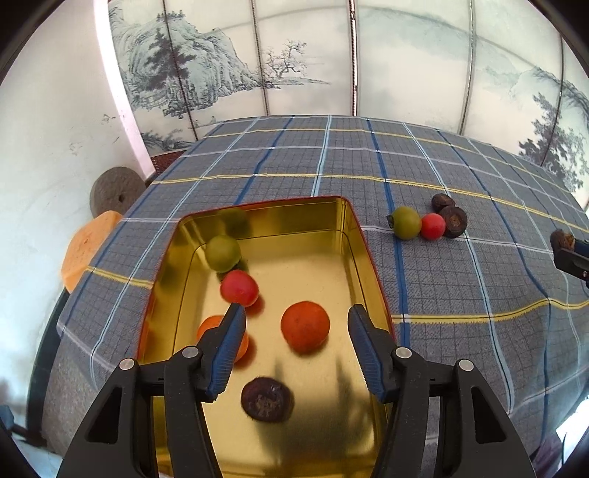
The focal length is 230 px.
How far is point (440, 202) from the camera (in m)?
0.25
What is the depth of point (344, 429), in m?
0.12
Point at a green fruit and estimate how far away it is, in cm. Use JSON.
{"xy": [222, 252], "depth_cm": 20.8}
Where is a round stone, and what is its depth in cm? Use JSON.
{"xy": [117, 191], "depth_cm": 112.6}
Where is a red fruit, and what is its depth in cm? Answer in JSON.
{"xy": [433, 225], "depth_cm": 21.7}
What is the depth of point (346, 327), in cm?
18.1
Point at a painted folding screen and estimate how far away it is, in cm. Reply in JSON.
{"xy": [294, 55], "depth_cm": 72.8}
